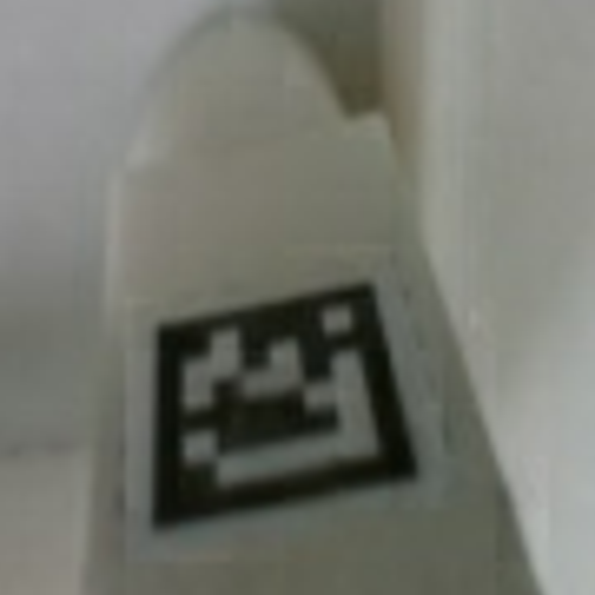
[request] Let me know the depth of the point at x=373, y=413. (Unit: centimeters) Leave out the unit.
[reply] 8.5
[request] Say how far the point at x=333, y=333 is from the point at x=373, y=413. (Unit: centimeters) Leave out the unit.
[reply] 0.9
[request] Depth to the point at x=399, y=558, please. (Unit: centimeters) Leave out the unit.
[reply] 7.5
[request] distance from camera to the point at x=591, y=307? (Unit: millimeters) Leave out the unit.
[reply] 127
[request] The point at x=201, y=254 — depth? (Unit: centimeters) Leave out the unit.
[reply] 10.4
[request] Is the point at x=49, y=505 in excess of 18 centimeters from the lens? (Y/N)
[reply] N
